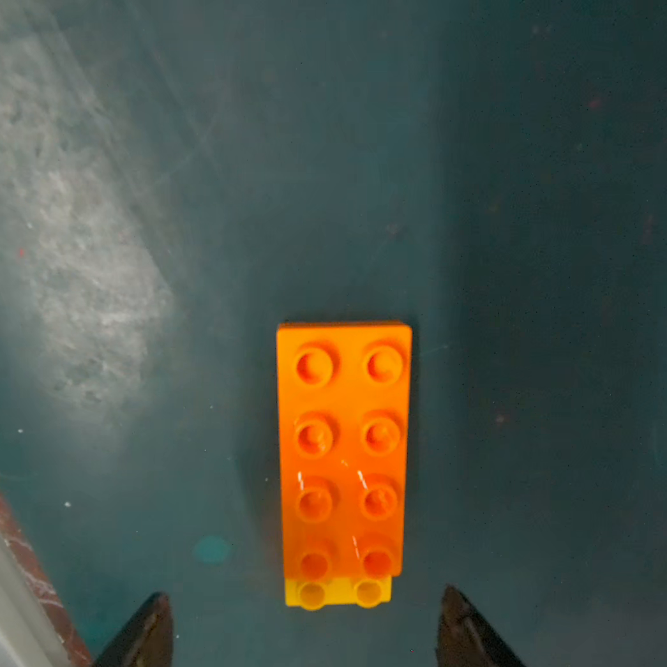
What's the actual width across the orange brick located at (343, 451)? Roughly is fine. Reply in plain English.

Best guess: 3 centimetres.

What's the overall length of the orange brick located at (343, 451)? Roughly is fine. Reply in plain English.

About 7 centimetres.

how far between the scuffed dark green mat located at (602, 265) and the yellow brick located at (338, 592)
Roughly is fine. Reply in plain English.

Around 11 centimetres.

